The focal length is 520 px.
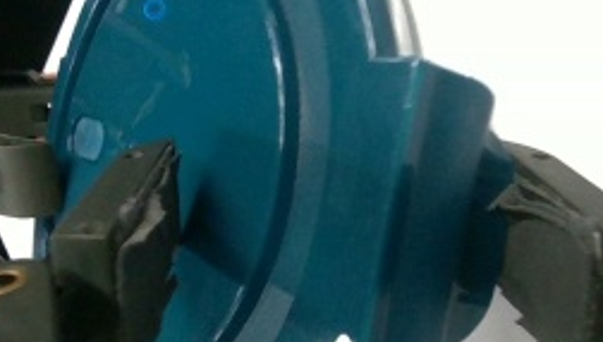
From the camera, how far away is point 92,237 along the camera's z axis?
0.214 feet

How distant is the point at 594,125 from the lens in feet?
0.412

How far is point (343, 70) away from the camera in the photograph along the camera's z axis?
0.073 metres

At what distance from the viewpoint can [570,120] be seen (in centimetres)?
13.0

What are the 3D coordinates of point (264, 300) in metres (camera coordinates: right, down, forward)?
(-0.006, 0.019, 0.079)

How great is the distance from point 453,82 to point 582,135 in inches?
3.07

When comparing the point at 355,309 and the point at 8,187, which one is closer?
the point at 355,309

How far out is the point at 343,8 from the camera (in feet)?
0.247

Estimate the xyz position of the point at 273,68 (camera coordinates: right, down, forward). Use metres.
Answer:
(-0.004, -0.017, 0.083)

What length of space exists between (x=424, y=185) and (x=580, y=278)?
0.078ft

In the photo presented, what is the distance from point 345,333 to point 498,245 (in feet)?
0.102

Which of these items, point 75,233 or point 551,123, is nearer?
point 75,233

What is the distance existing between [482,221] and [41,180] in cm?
12.7

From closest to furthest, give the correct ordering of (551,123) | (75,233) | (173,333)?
(75,233) < (173,333) < (551,123)

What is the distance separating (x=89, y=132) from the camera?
6.41 inches

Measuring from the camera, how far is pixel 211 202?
0.091m

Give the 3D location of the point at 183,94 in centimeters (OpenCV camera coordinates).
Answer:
(-2.5, -1.6, 10.8)

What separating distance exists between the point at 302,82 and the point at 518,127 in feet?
0.271

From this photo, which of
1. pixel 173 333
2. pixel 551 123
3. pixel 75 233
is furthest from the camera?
pixel 551 123

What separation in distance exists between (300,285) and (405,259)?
0.016 meters

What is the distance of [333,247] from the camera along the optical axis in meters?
0.070

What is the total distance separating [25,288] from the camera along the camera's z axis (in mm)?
62

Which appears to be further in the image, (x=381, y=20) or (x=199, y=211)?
(x=199, y=211)
